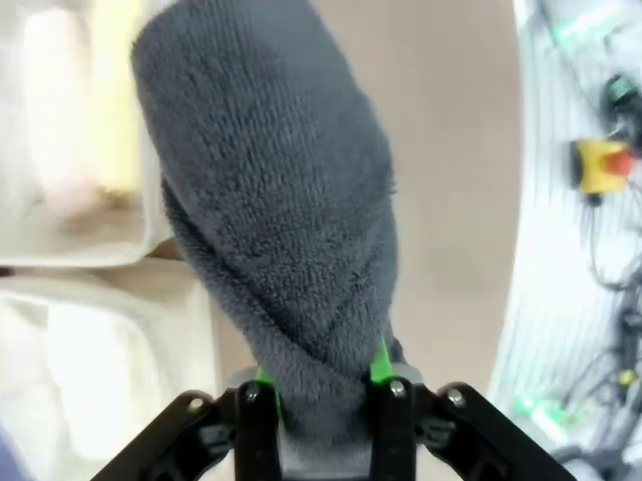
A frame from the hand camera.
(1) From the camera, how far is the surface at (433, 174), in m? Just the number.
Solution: 0.331
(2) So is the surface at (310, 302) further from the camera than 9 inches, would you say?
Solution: No
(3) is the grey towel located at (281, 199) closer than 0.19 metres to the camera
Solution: Yes
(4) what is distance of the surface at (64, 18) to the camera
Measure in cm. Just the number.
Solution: 24.4
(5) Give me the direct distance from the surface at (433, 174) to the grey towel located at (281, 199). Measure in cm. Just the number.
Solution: 27.1
